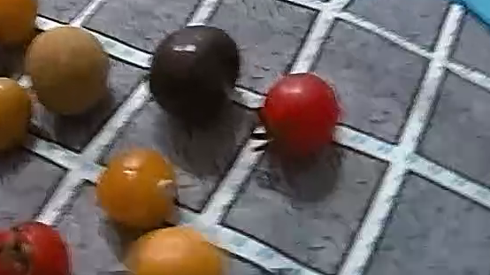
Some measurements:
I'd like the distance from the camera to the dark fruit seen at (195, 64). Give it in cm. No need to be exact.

15 cm

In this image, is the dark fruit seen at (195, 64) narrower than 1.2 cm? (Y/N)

N

